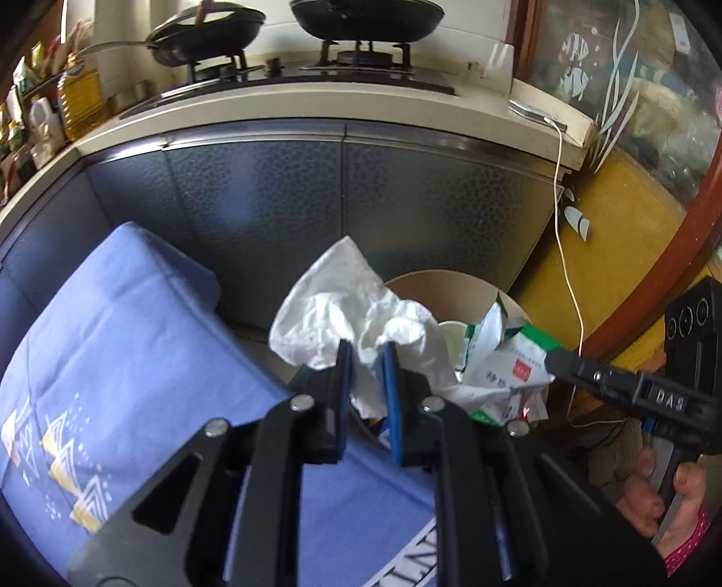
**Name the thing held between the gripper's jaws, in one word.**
Tissue

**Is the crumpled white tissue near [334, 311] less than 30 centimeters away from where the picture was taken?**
yes

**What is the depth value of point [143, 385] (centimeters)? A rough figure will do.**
16

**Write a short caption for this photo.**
Gripper tidying up in a kitchen

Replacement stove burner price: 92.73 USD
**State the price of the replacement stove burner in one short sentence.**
The replacement stove burner costs 92.73 USD.

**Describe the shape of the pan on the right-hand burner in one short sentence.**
The pan is round with curved sides.

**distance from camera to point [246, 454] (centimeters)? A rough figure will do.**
6

